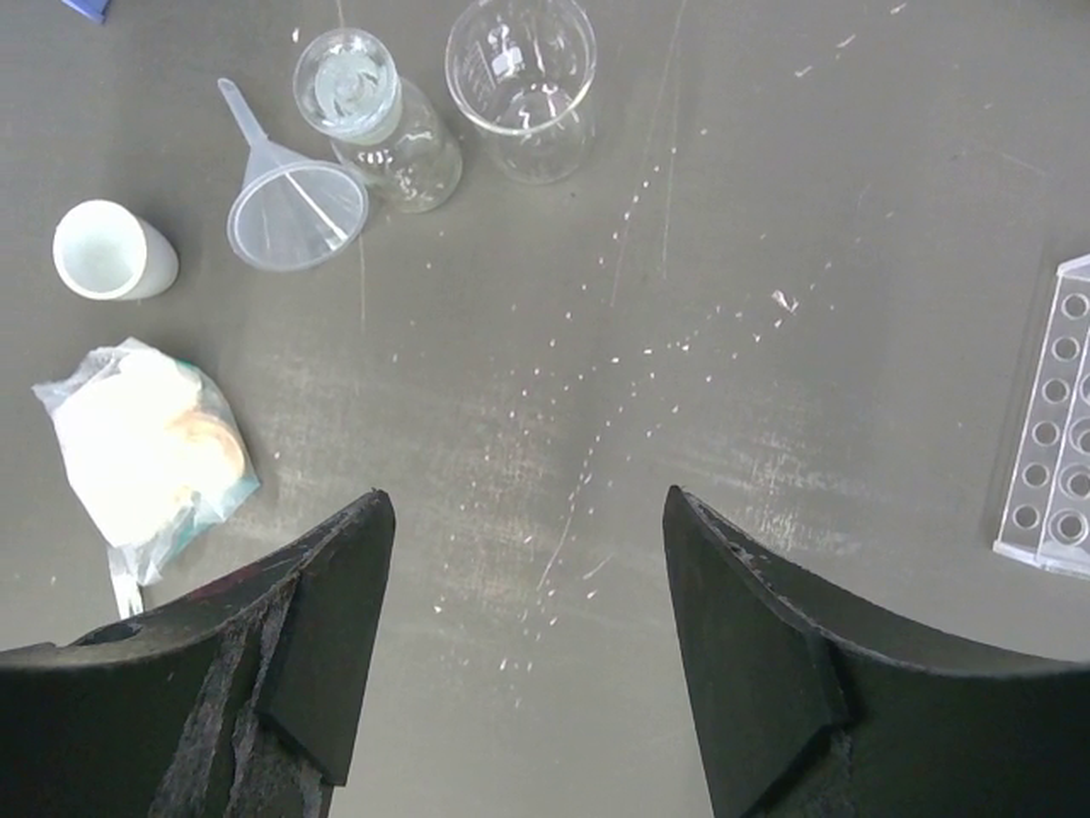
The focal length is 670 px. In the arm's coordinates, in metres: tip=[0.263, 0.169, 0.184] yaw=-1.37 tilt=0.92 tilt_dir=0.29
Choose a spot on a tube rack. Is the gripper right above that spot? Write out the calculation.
Tube rack: pixel (1048, 426)
Spot straight below the gripper: (577, 473)
Gap right in the image ≈ 0.213 m
Gap up in the image ≈ 0.022 m
Image right, in the arm's axes = (cos(yaw), sin(yaw)) = (cos(-1.37), sin(-1.37)) = (0.199, -0.980)
Image up, in the arm's axes = (-sin(yaw), cos(yaw)) = (0.980, 0.199)
Move = gap right · image right + gap up · image up = 0.213 · (0.199, -0.980) + 0.022 · (0.980, 0.199) = (0.064, -0.204) m
Goal = tip + move = (0.263, 0.169) + (0.064, -0.204) = (0.327, -0.035) m
Length of the move = √(0.064² + (-0.204)²) = 0.214 m
Lined up (within 0.02 m)? 0.214 ≥ 0.02, so no
